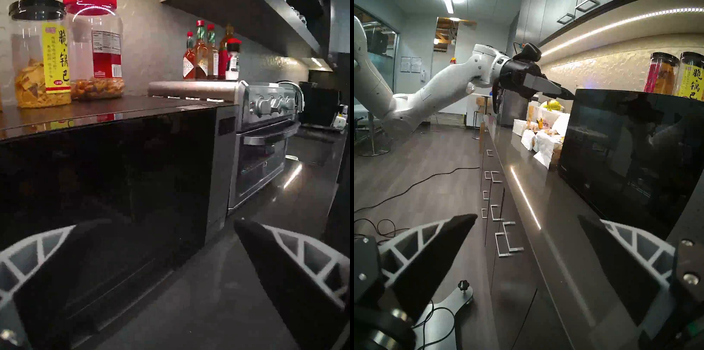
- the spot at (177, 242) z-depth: 363 mm.
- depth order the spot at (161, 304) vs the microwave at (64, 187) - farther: The spot at (161, 304).
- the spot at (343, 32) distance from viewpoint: 2075 mm.
